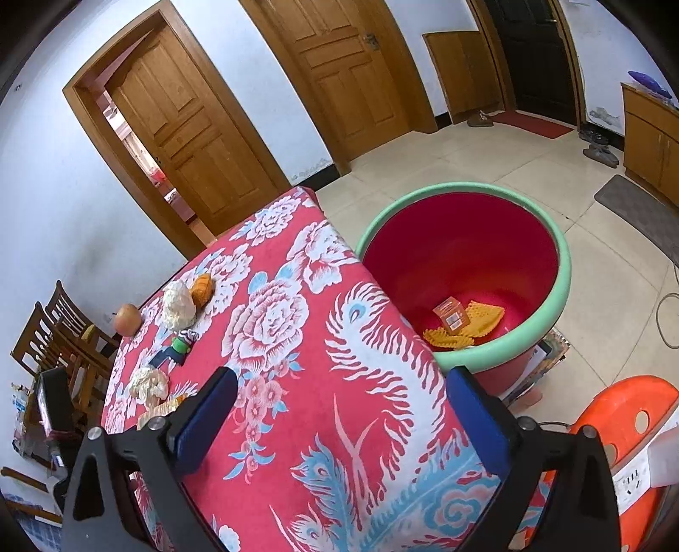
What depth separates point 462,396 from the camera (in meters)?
0.09

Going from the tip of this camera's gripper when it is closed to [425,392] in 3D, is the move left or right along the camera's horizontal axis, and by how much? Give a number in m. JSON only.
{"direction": "right", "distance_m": 0.052}

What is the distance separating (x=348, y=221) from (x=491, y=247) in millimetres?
1119

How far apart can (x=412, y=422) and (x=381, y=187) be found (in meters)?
1.54

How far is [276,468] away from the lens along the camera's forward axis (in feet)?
0.51

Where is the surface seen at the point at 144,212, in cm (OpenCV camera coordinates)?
(-140.7, -59.2, 140.8)

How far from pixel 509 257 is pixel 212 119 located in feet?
6.64

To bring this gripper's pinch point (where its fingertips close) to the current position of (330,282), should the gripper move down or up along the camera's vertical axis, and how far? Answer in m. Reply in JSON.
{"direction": "up", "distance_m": 0.049}

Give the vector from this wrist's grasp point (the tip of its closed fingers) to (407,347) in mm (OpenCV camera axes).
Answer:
(45, 0, 47)

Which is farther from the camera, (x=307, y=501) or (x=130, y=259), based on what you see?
(x=130, y=259)

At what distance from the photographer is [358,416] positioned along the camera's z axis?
159 mm

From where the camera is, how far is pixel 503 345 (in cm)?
15.8

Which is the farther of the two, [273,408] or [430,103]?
[430,103]

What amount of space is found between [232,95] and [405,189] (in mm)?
1262

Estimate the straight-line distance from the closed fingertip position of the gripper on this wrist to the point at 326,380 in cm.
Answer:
6.5

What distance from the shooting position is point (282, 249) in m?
0.34

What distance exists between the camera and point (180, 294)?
0.973ft

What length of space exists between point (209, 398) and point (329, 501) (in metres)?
0.11

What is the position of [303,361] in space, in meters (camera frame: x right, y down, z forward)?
(-0.030, 0.054, 0.207)

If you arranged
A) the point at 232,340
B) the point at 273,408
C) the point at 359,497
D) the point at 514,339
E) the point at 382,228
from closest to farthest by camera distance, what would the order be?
1. the point at 359,497
2. the point at 514,339
3. the point at 273,408
4. the point at 232,340
5. the point at 382,228

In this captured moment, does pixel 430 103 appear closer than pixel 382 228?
No

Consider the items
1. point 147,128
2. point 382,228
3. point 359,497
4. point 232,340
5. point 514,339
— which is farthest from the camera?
point 147,128

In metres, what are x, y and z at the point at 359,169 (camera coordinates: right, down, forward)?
(0.144, -0.945, 1.795)

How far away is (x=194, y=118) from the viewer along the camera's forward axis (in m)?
1.38

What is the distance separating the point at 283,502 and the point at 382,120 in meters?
2.40

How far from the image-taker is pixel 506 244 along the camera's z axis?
30.0 cm

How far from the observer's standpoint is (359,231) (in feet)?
4.19
